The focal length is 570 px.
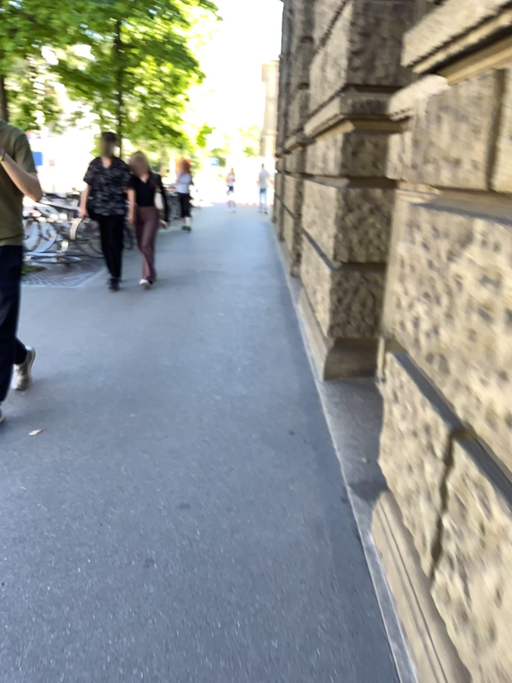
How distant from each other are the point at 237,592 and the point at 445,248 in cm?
130

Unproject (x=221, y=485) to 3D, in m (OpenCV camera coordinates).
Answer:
(-0.16, 0.66, 2.58)

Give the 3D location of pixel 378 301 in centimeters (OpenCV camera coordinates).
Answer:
(77, -24, 364)

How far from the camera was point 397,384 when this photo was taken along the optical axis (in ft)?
6.21

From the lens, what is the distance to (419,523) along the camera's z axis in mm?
1633

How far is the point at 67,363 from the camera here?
4.13 m

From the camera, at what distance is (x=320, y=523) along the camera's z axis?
231 cm

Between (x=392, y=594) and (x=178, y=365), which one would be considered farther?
(x=178, y=365)

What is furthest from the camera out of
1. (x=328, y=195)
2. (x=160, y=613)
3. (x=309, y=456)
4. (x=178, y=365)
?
(x=328, y=195)

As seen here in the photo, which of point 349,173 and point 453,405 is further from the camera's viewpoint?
point 349,173

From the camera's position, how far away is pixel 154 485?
2566mm

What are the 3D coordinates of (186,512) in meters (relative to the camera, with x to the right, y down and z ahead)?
(-0.29, 0.71, 2.37)

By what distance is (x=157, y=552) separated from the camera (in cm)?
212

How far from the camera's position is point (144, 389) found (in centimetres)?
367

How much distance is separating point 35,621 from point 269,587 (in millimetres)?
758

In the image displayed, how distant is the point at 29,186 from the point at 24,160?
168mm

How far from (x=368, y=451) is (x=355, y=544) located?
75 centimetres

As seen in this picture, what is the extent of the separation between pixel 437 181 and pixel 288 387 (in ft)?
7.73

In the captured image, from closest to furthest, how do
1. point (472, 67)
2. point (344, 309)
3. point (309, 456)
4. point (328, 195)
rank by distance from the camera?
point (472, 67), point (309, 456), point (344, 309), point (328, 195)

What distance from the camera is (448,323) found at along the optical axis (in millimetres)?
1428

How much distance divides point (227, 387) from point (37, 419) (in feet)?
3.83

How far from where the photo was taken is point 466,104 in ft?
4.44

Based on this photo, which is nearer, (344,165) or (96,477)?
(96,477)
